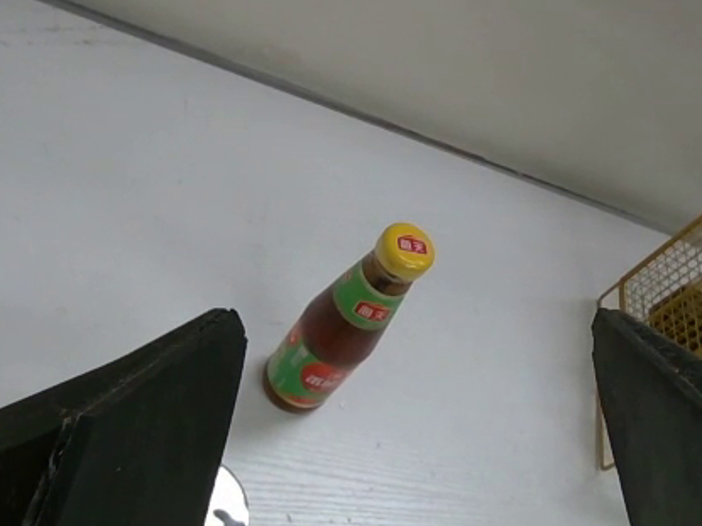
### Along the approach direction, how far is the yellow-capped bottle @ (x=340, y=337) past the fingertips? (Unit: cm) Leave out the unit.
13.7

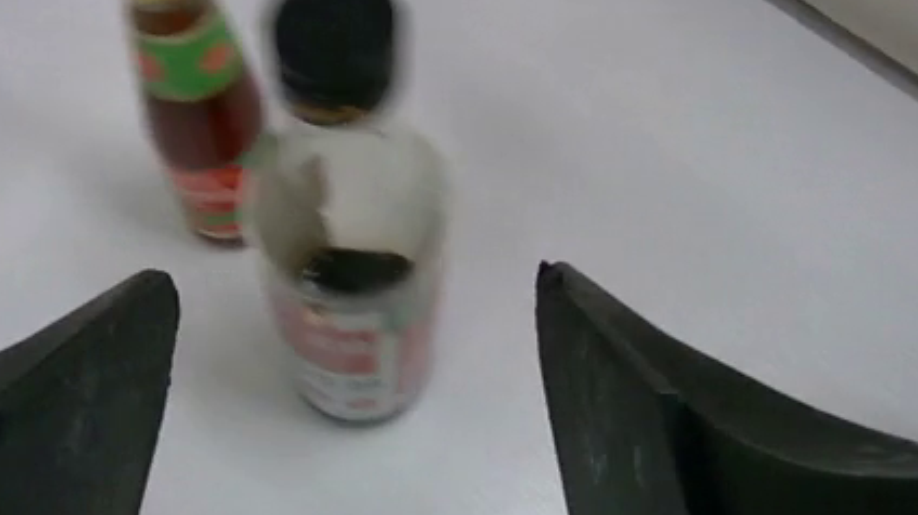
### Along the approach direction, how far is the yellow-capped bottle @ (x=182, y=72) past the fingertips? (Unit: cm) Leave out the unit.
15.0

